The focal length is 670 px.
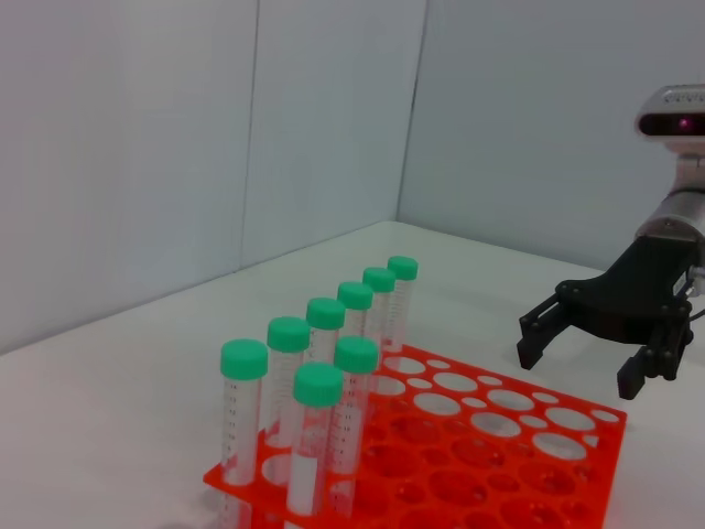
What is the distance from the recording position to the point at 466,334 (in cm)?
64.1

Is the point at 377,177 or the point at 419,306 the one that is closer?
the point at 419,306

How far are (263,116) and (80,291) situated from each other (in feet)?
0.857

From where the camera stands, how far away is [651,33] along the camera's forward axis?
825 millimetres

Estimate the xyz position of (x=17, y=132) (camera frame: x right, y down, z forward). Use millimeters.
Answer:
(-227, -93, 470)

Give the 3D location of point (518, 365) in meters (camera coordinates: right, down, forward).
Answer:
(0.151, 0.086, 0.589)

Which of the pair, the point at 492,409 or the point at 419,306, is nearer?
the point at 492,409

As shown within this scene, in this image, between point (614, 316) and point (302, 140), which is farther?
point (302, 140)

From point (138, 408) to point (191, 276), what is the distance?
23.3 centimetres

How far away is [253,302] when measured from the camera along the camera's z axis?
65.3cm

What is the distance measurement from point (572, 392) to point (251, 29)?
438mm

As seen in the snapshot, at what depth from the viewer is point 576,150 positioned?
0.896m

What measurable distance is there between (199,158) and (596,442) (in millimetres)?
421

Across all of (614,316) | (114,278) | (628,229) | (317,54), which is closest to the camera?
(614,316)

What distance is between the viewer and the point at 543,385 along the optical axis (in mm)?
556

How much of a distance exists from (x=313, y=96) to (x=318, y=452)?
55.3 cm

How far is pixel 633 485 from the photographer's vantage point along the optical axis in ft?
1.429

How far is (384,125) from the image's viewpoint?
92.8 cm

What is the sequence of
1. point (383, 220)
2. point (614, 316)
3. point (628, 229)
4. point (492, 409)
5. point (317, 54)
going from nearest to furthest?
point (492, 409), point (614, 316), point (317, 54), point (628, 229), point (383, 220)

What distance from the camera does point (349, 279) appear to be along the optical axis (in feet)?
2.456

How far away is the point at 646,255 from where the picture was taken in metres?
0.542

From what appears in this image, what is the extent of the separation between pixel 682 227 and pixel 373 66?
45.0 centimetres

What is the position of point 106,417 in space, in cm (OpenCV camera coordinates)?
(-15.5, 9.7, 43.9)
